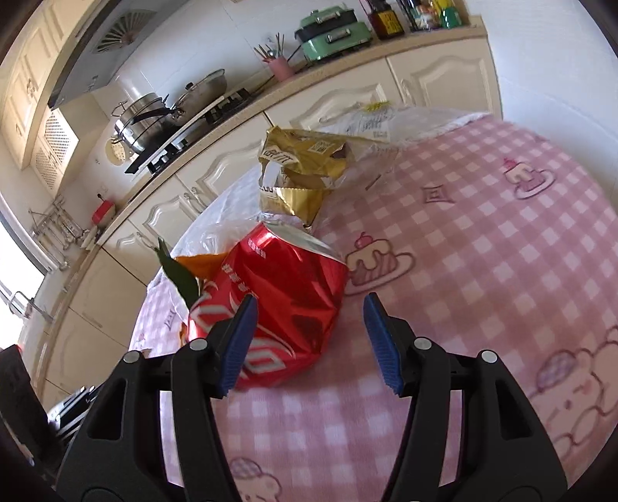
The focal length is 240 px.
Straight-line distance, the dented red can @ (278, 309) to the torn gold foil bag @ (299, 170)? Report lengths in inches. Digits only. 4.1
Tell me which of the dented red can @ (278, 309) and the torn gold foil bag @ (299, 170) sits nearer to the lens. dented red can
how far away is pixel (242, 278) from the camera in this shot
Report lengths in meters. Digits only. 0.128
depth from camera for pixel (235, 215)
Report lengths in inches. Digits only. 12.5
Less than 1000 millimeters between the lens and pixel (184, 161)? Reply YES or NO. YES
